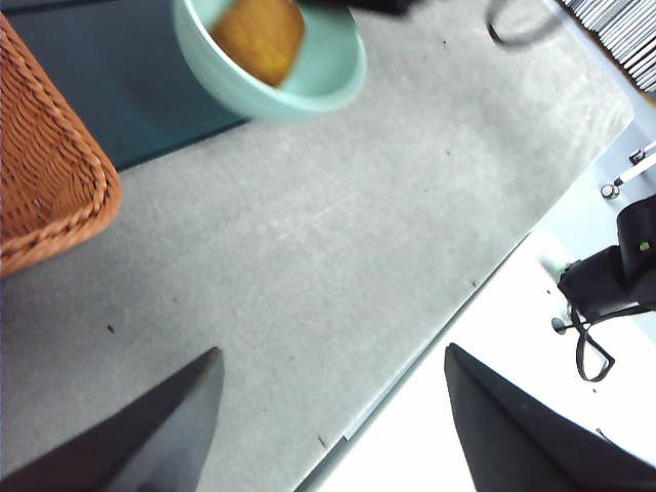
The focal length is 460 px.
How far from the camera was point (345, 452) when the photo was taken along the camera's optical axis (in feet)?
1.075

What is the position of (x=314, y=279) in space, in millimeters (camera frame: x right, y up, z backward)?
(-18, -27, -376)

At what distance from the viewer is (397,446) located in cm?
34.7

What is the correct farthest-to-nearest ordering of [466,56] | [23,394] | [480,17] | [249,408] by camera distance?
[480,17]
[466,56]
[249,408]
[23,394]

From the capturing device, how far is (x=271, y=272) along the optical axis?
362mm

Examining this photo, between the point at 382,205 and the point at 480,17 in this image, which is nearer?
the point at 382,205

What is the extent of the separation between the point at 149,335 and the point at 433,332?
0.231 metres

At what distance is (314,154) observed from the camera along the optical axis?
1.433 feet

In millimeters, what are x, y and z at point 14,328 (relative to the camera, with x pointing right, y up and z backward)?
(-186, -48, -271)

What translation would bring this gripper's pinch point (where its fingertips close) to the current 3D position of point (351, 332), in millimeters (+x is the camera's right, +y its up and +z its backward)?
(11, -39, -247)

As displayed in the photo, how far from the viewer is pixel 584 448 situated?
0.075 meters

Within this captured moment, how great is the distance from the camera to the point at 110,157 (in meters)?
0.340

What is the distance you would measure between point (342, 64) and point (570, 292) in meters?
0.344

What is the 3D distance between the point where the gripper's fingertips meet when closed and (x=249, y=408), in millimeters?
211

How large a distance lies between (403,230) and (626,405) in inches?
11.63

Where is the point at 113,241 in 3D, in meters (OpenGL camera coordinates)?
(-0.152, 0.004, -0.318)

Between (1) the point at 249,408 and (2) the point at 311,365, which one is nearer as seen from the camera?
(1) the point at 249,408

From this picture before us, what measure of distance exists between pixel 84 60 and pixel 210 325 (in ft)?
0.764

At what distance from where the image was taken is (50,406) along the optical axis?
0.263 m

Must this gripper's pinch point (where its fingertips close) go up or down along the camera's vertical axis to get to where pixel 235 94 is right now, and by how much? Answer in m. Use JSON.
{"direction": "up", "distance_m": 0.125}

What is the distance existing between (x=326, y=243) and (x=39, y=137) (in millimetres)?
215

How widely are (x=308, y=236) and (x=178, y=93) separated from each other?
6.36 inches

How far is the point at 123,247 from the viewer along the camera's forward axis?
32.0cm

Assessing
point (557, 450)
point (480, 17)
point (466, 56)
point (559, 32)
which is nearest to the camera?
point (557, 450)

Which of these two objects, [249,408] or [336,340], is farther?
[336,340]

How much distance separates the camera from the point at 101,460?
7.4 cm

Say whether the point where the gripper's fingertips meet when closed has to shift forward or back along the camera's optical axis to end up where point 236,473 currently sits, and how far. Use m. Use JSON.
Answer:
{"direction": "forward", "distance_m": 0.167}
